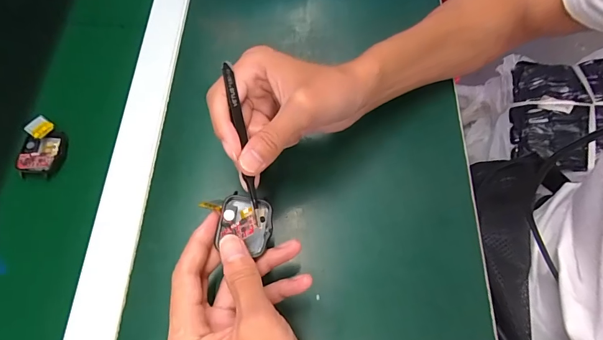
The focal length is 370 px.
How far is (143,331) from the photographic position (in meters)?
0.292

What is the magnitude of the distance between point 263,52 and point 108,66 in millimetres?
211

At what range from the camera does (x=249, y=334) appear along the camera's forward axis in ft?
0.697

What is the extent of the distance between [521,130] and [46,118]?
2.594ft

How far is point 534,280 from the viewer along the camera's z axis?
0.402 m

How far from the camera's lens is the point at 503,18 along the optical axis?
0.363 meters

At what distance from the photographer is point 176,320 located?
22.5cm

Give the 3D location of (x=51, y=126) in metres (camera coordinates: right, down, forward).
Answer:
(-0.240, -0.042, 0.358)

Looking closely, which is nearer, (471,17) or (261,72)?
(261,72)

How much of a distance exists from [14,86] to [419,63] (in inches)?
48.29

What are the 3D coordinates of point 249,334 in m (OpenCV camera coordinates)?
(-0.030, 0.094, 0.212)

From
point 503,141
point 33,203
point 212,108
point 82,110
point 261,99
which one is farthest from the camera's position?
point 503,141

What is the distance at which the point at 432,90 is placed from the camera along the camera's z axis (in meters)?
0.375

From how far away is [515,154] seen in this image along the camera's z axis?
73.2 centimetres

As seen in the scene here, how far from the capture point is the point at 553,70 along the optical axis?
795 millimetres

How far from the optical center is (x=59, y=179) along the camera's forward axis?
1.153 feet

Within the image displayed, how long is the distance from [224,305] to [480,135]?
32.71 inches

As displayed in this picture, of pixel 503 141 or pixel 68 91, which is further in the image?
pixel 503 141

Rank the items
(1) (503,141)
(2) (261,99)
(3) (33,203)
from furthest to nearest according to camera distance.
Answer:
(1) (503,141), (3) (33,203), (2) (261,99)

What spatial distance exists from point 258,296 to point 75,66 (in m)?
0.320

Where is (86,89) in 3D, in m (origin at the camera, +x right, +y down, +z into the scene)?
(-0.220, -0.083, 0.382)

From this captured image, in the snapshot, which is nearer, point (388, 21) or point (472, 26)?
point (472, 26)

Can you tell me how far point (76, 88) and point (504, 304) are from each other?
1.555ft
